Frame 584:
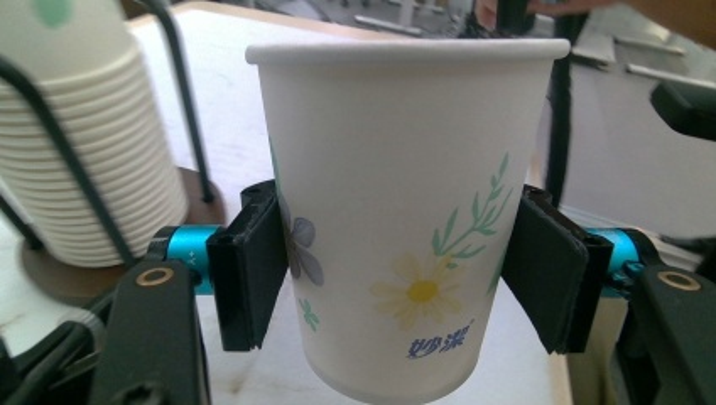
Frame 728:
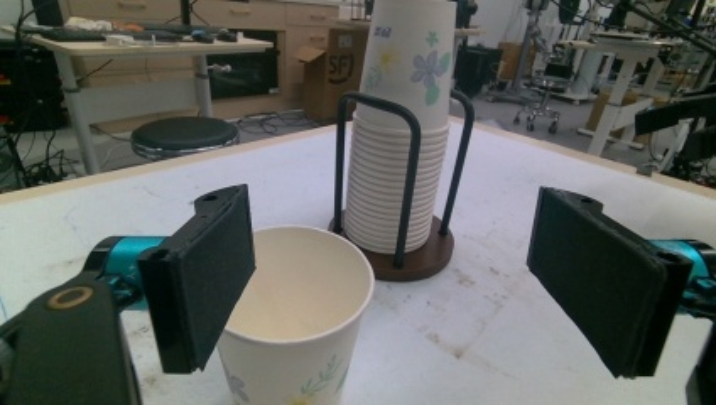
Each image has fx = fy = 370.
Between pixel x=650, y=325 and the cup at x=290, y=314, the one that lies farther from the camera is the cup at x=290, y=314.
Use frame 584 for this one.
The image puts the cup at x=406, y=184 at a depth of 6 cm.
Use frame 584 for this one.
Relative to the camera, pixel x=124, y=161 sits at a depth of 17 cm.
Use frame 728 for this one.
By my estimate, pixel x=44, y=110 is 183 cm from the camera.
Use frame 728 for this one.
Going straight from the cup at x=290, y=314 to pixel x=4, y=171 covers 156 cm.
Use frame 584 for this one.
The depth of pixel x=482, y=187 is 7 cm.
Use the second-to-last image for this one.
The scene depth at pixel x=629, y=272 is 7 cm.
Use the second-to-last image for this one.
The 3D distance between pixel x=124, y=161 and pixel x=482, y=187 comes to 16 cm.
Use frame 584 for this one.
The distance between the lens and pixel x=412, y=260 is 7 cm.
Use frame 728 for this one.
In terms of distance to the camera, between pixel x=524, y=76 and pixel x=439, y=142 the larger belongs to pixel x=524, y=76.
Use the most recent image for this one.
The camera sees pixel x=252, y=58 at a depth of 262 cm.
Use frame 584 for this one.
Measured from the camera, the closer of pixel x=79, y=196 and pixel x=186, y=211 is pixel x=79, y=196.
